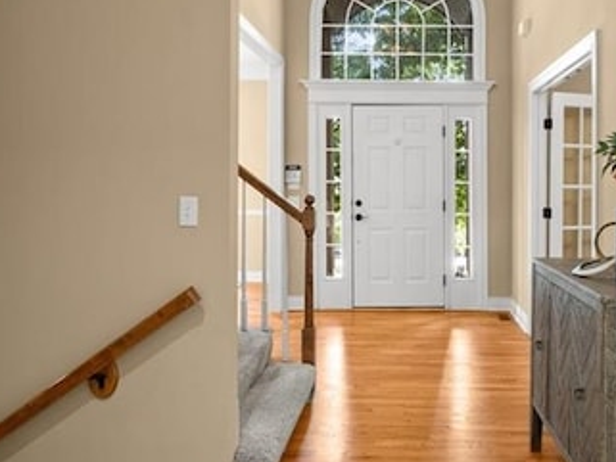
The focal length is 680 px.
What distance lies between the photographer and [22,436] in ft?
9.07

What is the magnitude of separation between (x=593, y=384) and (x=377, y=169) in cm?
419

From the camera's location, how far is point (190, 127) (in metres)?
2.57

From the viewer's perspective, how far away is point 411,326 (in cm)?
550

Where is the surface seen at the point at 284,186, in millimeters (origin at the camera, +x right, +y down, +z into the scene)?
(-183, -395, 6039)

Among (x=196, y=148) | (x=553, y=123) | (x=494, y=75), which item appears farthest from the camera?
(x=494, y=75)

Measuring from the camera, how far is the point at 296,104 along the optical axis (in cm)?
610

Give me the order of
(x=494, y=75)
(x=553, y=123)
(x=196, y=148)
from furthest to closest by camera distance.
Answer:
(x=494, y=75)
(x=553, y=123)
(x=196, y=148)

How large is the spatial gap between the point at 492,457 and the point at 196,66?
2067 millimetres

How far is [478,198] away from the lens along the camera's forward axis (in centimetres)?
600

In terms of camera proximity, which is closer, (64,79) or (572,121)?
(64,79)

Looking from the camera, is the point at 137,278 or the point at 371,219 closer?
the point at 137,278

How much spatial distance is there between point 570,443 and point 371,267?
394 centimetres

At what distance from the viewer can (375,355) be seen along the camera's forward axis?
15.4 ft

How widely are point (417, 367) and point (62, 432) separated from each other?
231 centimetres

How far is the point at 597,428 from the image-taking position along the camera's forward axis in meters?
1.97

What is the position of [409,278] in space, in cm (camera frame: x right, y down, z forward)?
(94, 44, 615)

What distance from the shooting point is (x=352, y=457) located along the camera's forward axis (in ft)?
10.0

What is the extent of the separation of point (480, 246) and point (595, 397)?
13.4ft

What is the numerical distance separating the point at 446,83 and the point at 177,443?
4217mm

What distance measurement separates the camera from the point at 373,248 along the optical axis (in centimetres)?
616

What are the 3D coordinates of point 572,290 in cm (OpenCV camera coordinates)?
(92, 21, 227)
